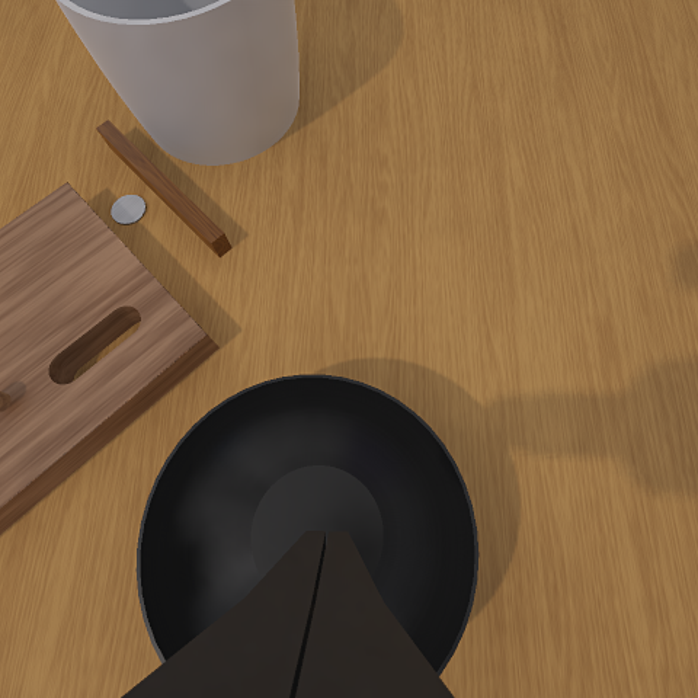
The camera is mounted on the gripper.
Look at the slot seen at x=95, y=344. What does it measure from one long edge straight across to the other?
2.1 cm
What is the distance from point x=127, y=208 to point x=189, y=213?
6.0 cm
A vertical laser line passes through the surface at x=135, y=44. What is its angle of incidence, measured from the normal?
90 degrees
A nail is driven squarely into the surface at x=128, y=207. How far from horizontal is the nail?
90 degrees
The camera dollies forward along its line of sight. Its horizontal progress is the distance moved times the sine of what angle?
20 degrees
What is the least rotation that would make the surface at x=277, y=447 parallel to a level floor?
40 degrees
